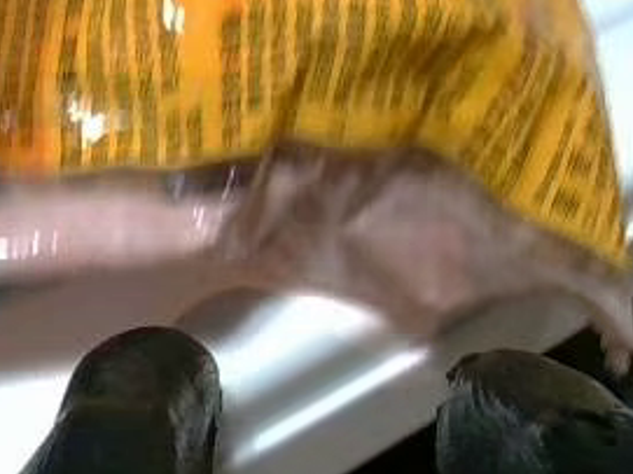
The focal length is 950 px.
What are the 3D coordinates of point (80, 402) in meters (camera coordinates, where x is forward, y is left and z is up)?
(0.084, 0.022, -0.015)

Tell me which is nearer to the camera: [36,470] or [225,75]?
[36,470]

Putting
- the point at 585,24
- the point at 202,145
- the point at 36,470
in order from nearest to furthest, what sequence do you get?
the point at 36,470 < the point at 202,145 < the point at 585,24

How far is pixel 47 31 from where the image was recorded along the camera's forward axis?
10.0 cm

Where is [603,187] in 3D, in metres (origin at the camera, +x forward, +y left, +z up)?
(0.111, -0.033, 0.005)

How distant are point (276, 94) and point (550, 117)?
0.033 m

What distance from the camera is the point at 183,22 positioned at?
3.82 inches

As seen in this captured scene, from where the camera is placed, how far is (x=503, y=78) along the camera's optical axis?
0.346ft

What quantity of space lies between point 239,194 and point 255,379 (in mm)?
32

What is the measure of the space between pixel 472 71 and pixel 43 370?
0.221 feet

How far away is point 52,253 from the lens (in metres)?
0.099

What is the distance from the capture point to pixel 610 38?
155mm

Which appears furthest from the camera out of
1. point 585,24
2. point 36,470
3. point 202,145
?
point 585,24

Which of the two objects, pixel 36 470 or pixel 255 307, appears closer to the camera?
pixel 36 470

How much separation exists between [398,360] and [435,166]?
32 millimetres

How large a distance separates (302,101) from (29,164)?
29 millimetres

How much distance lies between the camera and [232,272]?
115 mm

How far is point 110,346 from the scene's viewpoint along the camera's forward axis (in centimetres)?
10.1

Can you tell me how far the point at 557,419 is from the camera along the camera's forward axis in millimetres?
81

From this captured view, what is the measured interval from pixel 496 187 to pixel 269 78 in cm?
2.9

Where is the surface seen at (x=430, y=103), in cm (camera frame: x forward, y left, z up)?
(10.4, -1.2, 1.4)

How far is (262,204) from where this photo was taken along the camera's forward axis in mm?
105
